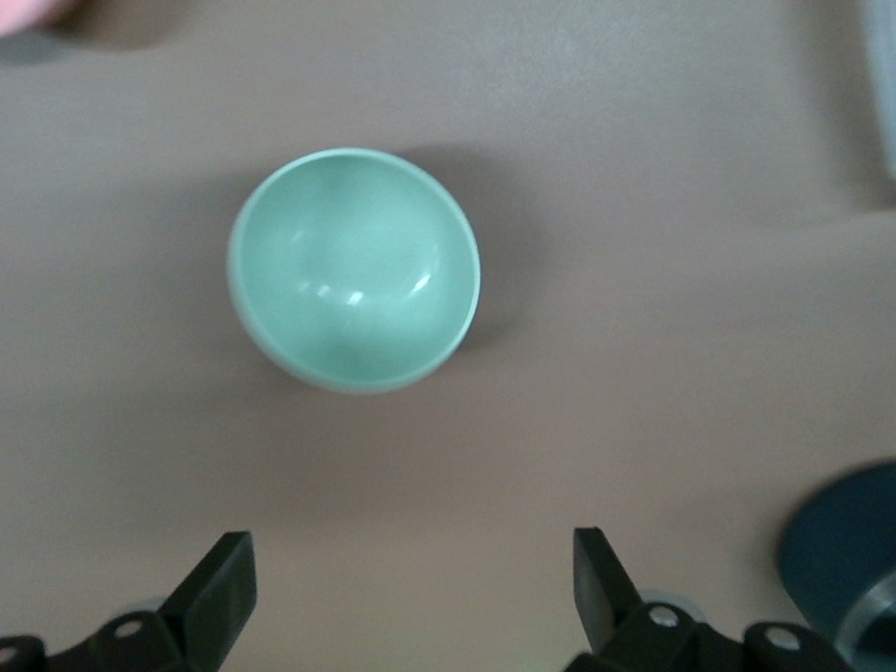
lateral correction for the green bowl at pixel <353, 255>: Left by 0.047 metres.
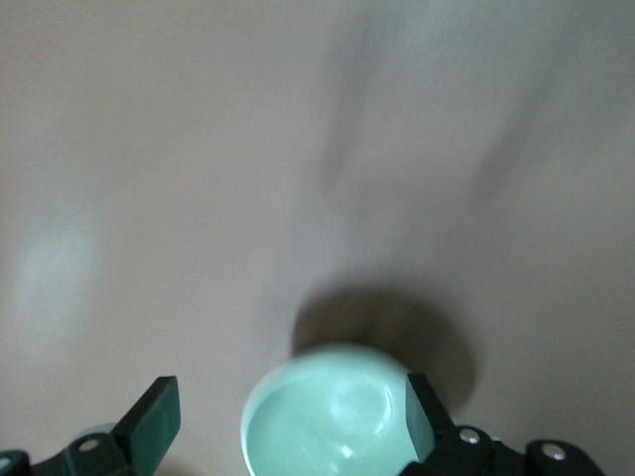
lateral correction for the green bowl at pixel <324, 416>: Right by 0.015 metres.
